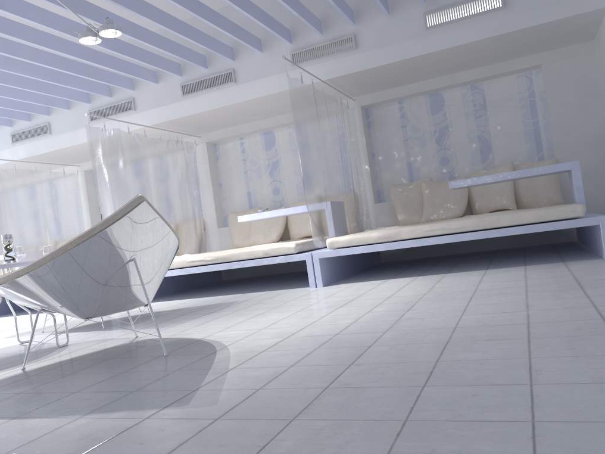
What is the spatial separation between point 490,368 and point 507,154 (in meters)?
4.85

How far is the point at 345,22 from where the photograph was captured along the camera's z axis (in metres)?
5.32

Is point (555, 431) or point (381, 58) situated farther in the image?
point (381, 58)

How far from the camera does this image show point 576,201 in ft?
14.4

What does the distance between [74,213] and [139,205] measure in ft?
19.8

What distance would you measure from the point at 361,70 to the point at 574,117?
2.27 meters

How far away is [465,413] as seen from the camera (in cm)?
123

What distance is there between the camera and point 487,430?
1.12 m

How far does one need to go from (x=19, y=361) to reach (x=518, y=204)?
4774mm

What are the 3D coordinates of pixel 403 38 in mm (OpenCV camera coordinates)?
(975, -1821, 5102)

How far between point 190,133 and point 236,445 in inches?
245

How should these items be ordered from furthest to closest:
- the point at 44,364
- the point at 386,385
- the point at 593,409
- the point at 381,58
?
1. the point at 381,58
2. the point at 44,364
3. the point at 386,385
4. the point at 593,409

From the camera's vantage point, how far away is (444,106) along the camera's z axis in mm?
6142

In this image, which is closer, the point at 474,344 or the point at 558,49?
the point at 474,344

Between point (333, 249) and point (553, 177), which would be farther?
point (553, 177)

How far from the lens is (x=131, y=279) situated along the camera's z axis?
2.58 metres

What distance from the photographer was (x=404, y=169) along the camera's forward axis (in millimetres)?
6355

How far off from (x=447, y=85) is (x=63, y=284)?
483cm

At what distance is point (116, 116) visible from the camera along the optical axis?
6485mm

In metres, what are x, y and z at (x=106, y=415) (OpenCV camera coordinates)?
(-0.60, 0.58, 1.62)

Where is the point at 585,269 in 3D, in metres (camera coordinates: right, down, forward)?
(1.78, 0.26, 3.32)

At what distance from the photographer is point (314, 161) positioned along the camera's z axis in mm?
4810

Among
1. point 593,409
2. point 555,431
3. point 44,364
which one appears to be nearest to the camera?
point 555,431
